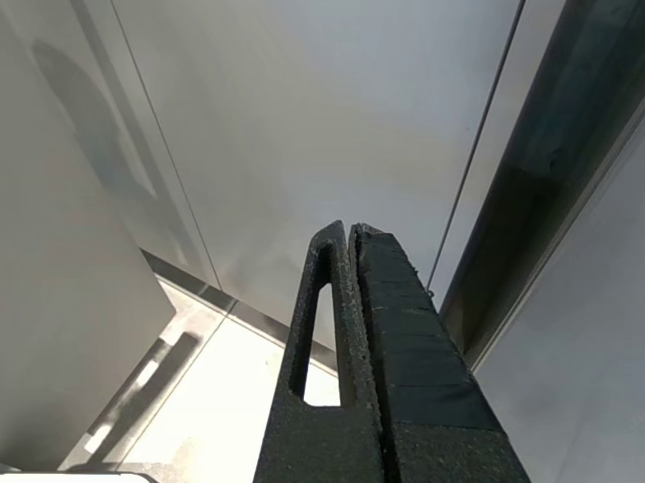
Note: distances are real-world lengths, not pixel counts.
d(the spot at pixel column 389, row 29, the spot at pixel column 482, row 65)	56 mm.
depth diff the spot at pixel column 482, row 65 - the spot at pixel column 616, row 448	-66 mm.
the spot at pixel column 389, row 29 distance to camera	304 mm.
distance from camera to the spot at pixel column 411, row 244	459 mm.
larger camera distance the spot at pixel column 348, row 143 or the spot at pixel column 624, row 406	The spot at pixel column 348, row 143.
